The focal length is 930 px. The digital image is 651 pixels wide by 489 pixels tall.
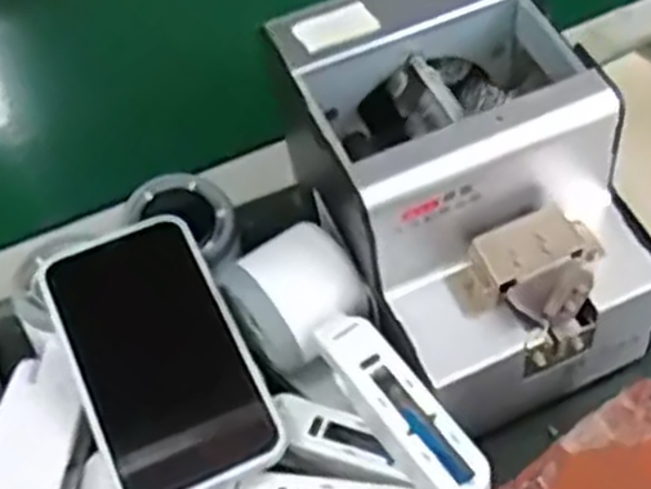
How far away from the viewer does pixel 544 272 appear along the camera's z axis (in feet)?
1.326

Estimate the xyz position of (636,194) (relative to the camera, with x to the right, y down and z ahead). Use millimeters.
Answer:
(182, -30, 529)

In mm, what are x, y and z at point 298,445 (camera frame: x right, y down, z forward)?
(-11, 92, 432)

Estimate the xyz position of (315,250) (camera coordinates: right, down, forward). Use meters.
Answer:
(-0.004, 0.003, 0.440)

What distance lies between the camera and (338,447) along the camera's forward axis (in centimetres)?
43.1

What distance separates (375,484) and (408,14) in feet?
0.711

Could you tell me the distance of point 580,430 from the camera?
1.365ft

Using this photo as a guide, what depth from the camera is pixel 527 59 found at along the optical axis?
45.2 cm

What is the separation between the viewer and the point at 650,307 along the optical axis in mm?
443

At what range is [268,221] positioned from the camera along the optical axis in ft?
1.807

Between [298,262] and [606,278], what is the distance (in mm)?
147

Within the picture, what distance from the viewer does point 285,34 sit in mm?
436

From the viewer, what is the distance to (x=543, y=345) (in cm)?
41.3

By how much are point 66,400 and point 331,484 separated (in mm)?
131

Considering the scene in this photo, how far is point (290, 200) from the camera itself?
55.6cm
